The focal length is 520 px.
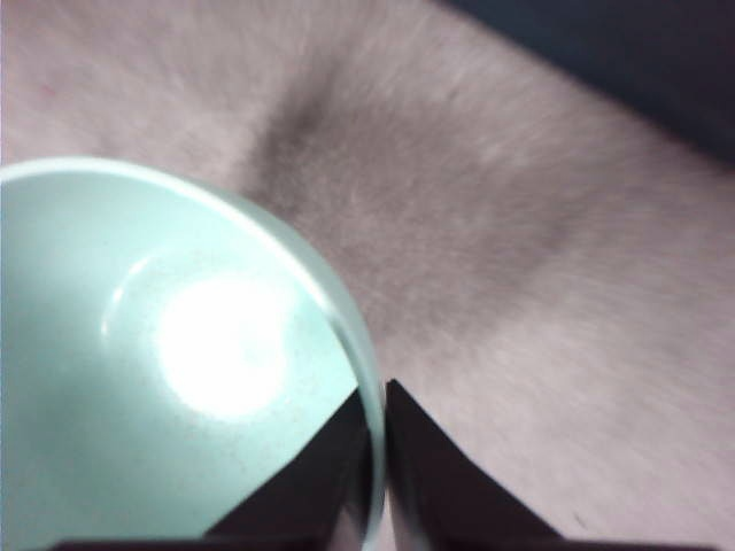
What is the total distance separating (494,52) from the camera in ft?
0.617

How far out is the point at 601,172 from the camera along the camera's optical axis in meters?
0.191

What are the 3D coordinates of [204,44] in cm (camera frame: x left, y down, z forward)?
(6.5, -8.8, 19.8)

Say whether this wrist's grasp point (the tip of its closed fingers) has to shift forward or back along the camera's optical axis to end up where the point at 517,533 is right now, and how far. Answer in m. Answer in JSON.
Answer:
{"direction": "back", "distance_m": 0.056}

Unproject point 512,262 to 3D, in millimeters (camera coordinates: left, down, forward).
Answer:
(-52, -4, 200)

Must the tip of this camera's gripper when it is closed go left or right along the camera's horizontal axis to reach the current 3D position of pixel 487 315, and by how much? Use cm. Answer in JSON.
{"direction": "right", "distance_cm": 4.3}

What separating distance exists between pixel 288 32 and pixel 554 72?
0.323 ft

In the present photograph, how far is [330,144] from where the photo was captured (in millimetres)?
200

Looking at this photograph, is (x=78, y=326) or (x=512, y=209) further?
(x=512, y=209)

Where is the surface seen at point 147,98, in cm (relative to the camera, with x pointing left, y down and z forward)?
(9.0, -6.9, 20.4)

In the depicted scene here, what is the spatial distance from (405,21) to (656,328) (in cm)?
14.8

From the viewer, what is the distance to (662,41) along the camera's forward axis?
0.178m

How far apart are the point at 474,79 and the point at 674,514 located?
0.622 ft

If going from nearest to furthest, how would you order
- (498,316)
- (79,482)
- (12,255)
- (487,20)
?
(12,255), (79,482), (487,20), (498,316)

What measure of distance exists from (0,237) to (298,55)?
121mm

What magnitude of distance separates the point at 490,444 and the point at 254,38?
0.185 meters

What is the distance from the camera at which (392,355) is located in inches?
8.33

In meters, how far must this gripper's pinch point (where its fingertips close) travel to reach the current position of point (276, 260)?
0.050

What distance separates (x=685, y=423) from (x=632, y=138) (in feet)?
0.367

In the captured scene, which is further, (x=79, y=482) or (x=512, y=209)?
(x=512, y=209)

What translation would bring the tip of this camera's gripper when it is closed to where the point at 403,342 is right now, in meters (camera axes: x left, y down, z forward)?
(-0.010, -0.002, 0.087)

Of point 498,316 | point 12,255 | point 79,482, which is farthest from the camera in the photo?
point 498,316

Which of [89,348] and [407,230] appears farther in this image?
[407,230]

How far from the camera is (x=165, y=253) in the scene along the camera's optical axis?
150 millimetres

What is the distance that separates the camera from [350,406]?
107 mm

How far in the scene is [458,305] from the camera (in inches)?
8.08

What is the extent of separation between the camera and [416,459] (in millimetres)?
86
